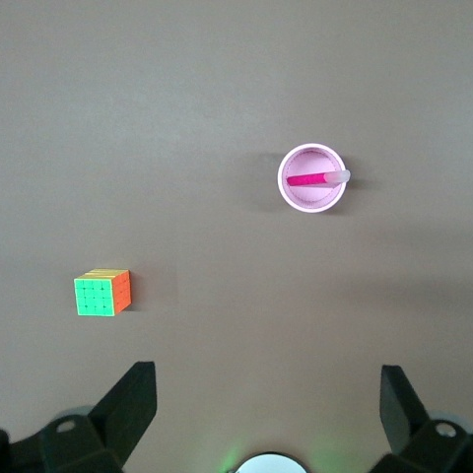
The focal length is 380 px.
Operator: quick check: the pink marker located at (309, 179) left or right of the tool tip
Robot: right
Operator: Please tell me if, in the camera image, the end effector must shift up or down to be aimed at the pink marker located at (309, 179).
Robot: up
Operator: Question for the scene: gripper goes 69 cm ahead in its facing direction — is the pink marker located at (309, 179) still beyond it? (yes/no)
Robot: no
